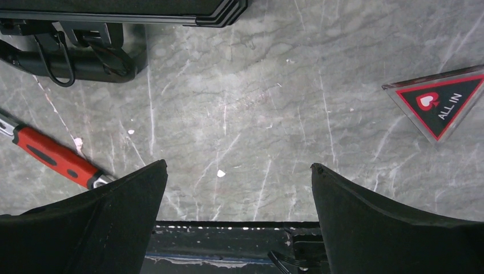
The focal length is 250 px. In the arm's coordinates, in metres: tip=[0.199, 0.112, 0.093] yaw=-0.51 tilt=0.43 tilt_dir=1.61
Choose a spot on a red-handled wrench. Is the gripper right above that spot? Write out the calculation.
Red-handled wrench: pixel (54, 155)
Going straight down, the gripper lands at: (262, 111)
Offset right in the image ~ -0.242 m
Offset up in the image ~ -0.071 m
Image right, in the arm's axes = (cos(yaw), sin(yaw)) = (cos(-0.51), sin(-0.51)) = (0.873, -0.488)
Image up, in the arm's axes = (-sin(yaw), cos(yaw)) = (0.488, 0.873)
Move = offset right * image right + offset up * image up = -0.242 * (0.873, -0.488) + (-0.071) * (0.488, 0.873) = (-0.246, 0.056) m
Target = tip + move = (0.199, 0.112) + (-0.246, 0.056) = (-0.047, 0.168) m
Distance to move = sqrt((-0.246)**2 + 0.056**2) = 0.252 m
Lined up (within 0.02 m)? 0.252 >= 0.02, so no
